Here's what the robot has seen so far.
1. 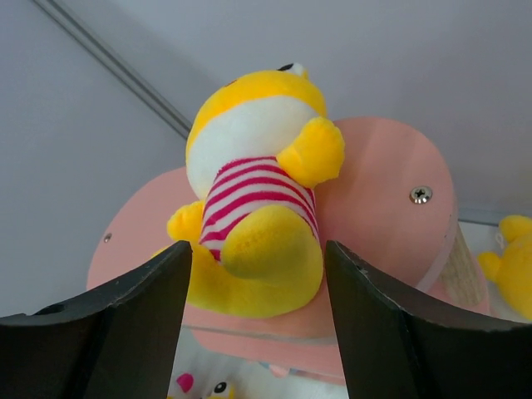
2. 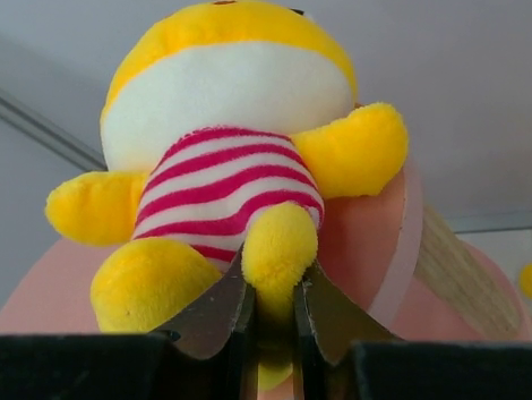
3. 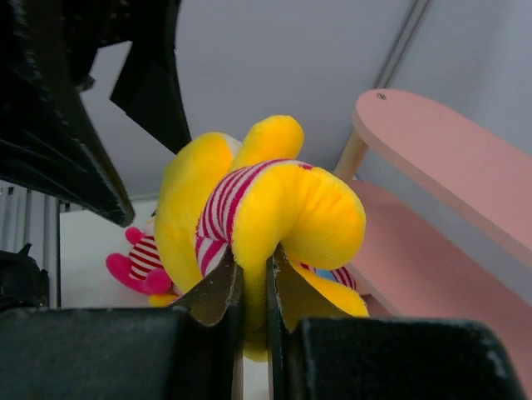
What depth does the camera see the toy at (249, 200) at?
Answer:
Measured from the camera, the toy at (249, 200) is 11.6 centimeters away.
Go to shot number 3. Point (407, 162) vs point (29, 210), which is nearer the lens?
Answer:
Point (407, 162) and point (29, 210) differ in depth, and the closer of them is point (407, 162).
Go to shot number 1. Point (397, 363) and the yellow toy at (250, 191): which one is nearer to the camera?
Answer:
Between point (397, 363) and the yellow toy at (250, 191), the one that comes first in depth is point (397, 363).
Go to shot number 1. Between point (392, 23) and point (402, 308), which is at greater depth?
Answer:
Looking at point (392, 23) and point (402, 308), the one further back is point (392, 23).
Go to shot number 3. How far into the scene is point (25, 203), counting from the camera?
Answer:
Looking through the camera, point (25, 203) is about 60.4 centimeters away.
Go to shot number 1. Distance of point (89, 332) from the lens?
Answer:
The scene depth at point (89, 332) is 6.1 centimeters.
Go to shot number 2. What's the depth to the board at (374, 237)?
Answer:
From where the picture was taken, the board at (374, 237) is about 17.2 centimeters away.
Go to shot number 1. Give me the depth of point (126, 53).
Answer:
The photo places point (126, 53) at a depth of 61.7 centimeters.
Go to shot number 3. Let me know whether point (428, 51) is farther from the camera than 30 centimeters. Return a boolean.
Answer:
true
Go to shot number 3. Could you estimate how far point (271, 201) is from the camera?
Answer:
Point (271, 201) appears at a camera distance of 11.8 centimeters.
